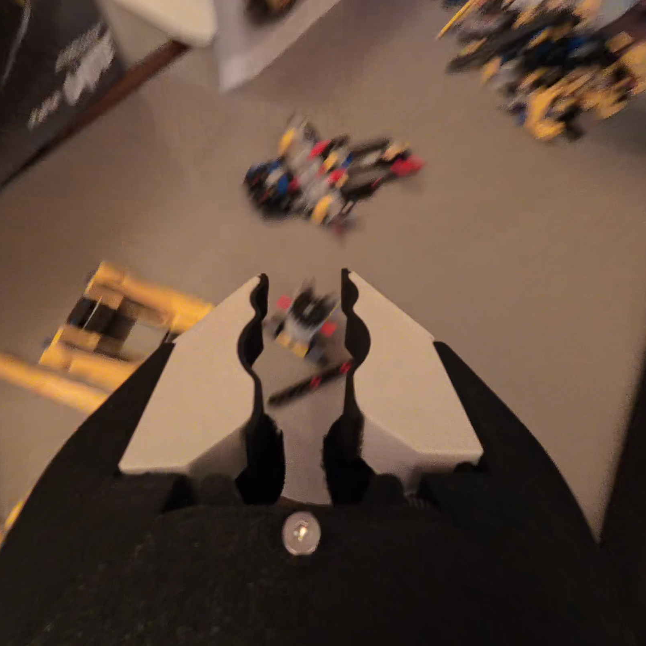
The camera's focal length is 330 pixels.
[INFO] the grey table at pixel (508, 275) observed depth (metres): 0.294
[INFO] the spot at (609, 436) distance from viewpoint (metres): 0.269
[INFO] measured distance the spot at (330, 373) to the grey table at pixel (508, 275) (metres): 0.186
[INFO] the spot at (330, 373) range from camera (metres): 0.233
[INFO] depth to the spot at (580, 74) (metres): 0.364
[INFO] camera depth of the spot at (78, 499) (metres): 0.057
